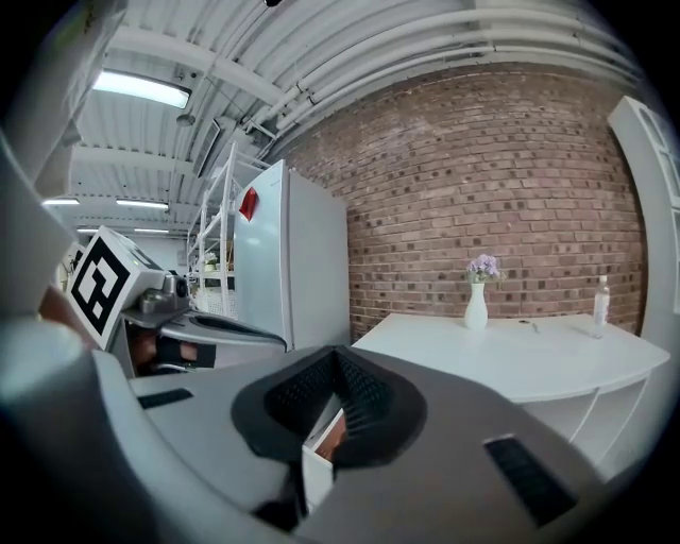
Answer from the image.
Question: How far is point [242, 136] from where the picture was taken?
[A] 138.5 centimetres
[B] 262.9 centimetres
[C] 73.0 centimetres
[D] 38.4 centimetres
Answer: A

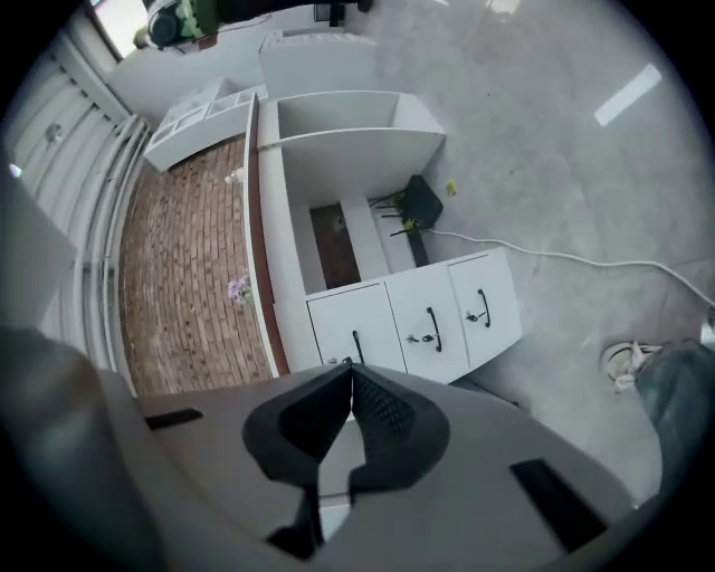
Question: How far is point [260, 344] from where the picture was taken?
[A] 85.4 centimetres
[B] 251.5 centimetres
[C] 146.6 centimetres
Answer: A

